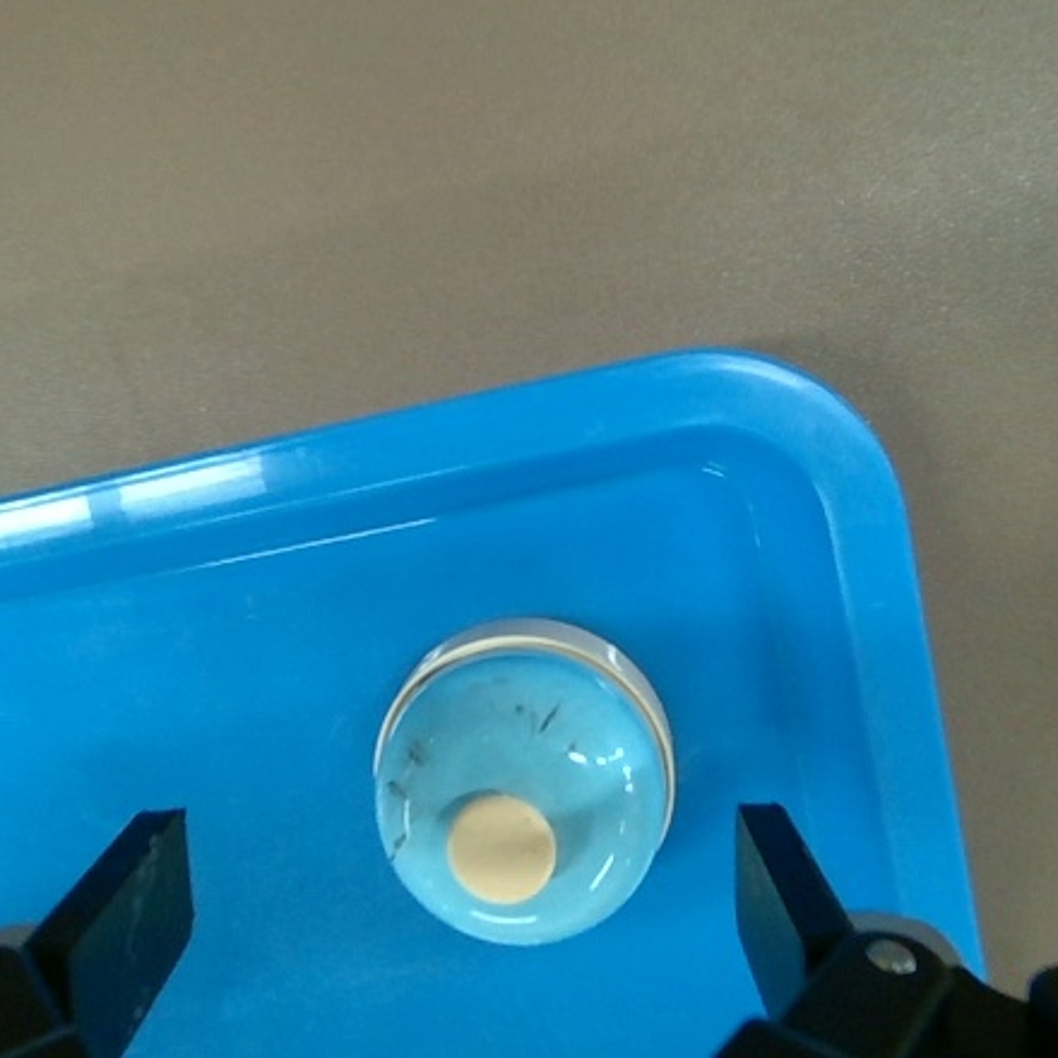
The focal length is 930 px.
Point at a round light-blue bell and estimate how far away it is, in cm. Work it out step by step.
Position in the image: (520, 780)
Edge pixels: (524, 619), (524, 946)
Apparent size = 946 - 619 = 327 px
Real size ~ 6.4 cm
Depth = focal length * real size / apparent size = 930 * 6.4 / 327 = 18.2 cm
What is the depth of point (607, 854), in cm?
17.3
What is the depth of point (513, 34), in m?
0.194
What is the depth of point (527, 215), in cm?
19.7
